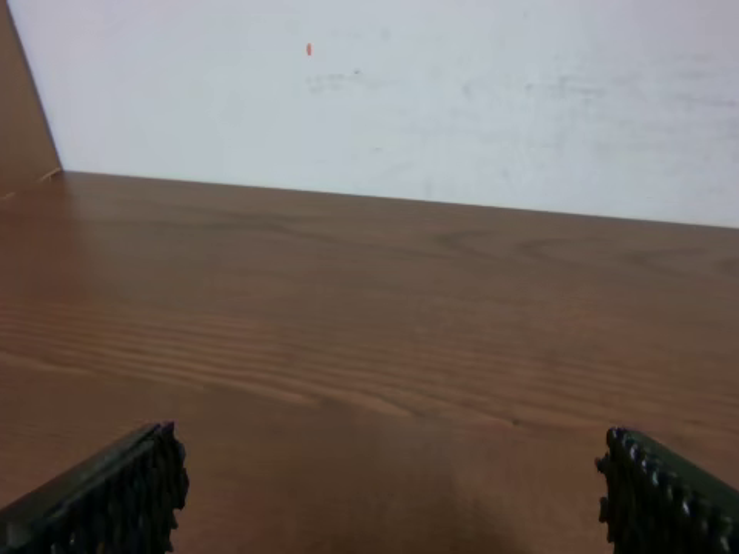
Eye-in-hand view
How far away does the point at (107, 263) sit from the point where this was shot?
483 millimetres.
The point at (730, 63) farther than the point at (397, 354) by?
112 millimetres.
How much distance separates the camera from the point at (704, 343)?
379 millimetres.
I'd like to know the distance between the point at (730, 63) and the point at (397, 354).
457 millimetres.
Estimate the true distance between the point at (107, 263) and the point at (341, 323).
240 millimetres.
